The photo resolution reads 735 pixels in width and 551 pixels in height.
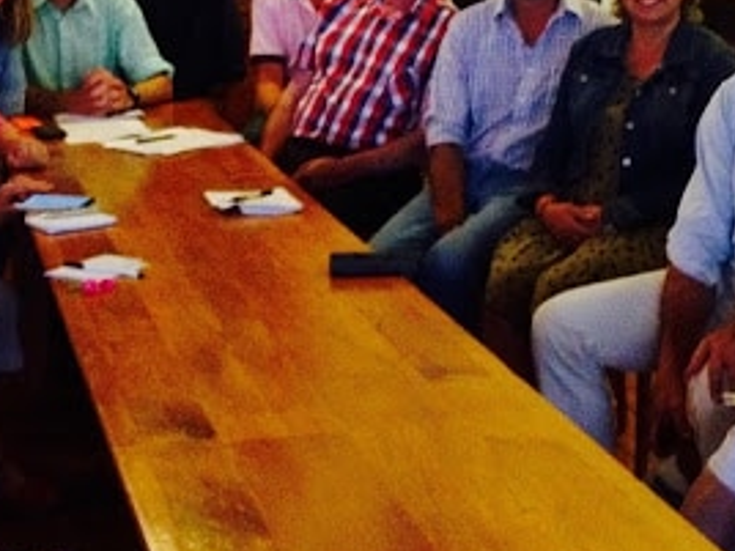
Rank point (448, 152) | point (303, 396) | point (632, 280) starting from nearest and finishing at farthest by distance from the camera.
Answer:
1. point (303, 396)
2. point (632, 280)
3. point (448, 152)

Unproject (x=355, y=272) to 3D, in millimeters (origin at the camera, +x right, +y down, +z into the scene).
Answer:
(-20, -5, 3011)

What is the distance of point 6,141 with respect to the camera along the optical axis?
13.1ft

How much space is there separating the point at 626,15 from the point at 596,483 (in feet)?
6.23

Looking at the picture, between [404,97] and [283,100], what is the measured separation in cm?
41

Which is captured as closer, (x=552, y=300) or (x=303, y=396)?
(x=303, y=396)

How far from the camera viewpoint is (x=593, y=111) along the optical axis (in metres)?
3.87

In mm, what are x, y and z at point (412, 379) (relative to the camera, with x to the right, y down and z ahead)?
(61, 141, 2488)

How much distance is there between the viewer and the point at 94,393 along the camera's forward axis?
2448mm

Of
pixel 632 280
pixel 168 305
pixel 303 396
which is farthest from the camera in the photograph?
pixel 632 280

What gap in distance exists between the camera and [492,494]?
209 centimetres

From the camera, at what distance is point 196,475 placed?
2.15 metres

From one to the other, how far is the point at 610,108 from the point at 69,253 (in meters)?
1.25

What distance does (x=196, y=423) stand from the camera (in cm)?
233

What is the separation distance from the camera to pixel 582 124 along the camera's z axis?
3886 millimetres

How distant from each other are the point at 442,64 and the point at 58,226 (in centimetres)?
123

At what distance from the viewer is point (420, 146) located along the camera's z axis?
14.7 ft

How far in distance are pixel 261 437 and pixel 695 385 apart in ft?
3.52

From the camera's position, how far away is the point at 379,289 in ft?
9.67

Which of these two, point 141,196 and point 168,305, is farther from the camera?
point 141,196

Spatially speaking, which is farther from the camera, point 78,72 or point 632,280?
point 78,72

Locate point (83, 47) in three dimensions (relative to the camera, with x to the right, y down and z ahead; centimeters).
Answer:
(-75, -60, 478)

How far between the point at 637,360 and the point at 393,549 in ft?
5.09
